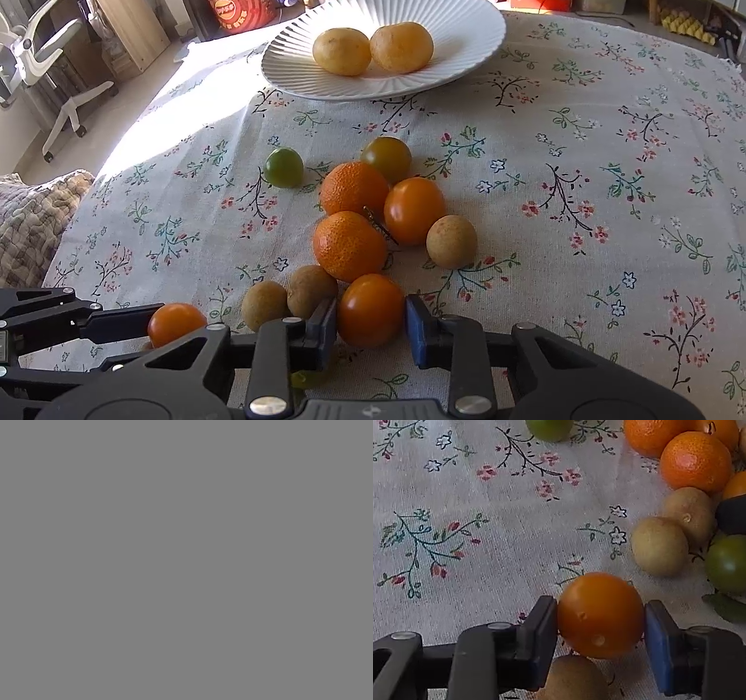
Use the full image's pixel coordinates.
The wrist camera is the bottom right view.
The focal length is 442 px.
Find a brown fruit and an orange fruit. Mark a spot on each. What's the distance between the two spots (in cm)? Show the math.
Brown fruit: pixel (573, 689), depth ≈ 14.1 cm
Orange fruit: pixel (600, 614), depth ≈ 14.0 cm
Offset in the image plane ≈ 2.9 cm
Depth offset = 14.1 - 14.0 = 0.1 cm
Distance = sqrt(offset in the image plane^2 + depth offset^2) = sqrt(2.9^2 + 0.1^2) = 2.9 cm
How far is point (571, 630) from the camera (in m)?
0.141
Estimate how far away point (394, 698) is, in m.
0.070
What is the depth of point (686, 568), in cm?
20.3
